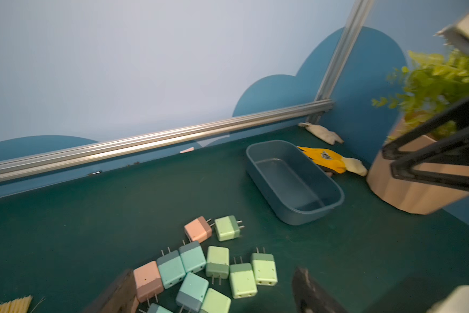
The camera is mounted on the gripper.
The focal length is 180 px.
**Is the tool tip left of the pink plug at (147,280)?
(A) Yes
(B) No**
(B) No

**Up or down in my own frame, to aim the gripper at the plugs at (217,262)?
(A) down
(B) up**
(A) down

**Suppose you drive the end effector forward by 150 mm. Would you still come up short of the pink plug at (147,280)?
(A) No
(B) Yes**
(A) No

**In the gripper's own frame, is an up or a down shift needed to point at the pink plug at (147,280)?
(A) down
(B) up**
(A) down

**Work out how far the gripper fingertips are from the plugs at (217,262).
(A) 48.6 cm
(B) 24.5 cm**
(B) 24.5 cm

